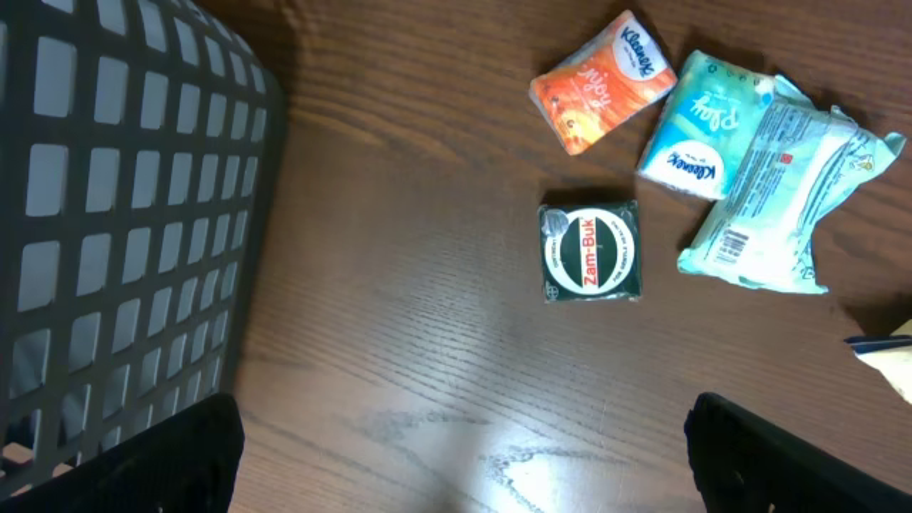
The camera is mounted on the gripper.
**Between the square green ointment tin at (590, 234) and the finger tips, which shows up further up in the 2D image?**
the square green ointment tin at (590, 234)

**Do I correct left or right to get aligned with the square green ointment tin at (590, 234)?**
right

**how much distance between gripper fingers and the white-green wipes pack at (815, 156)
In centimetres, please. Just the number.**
26.7

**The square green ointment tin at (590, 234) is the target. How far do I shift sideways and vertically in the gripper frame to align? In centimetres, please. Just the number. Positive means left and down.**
-8.3, 4.4

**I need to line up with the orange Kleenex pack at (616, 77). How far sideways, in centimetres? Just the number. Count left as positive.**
-9.1

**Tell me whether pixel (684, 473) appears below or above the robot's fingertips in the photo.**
below

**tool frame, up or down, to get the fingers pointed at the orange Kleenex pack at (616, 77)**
up

